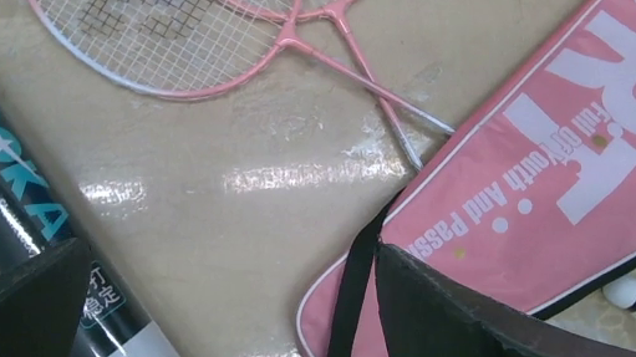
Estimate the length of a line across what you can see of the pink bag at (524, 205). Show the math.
True span ~ 15.6 cm
Endpoints: (454, 135), (603, 284)
Span in pixels = sqrt((603 - 454)**2 + (284 - 135)**2) = 211 px
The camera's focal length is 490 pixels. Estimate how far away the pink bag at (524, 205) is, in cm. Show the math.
Distance from the camera = focal length * true span / span in pixels = 490 * 15.6 / 211 = 36.2 cm
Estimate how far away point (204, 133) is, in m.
0.392
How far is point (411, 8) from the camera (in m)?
0.425
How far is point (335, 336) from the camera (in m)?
0.343
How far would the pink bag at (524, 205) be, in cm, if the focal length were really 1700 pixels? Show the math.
Distance from the camera = focal length * true span / span in pixels = 1700 * 15.6 / 211 = 125.7 cm
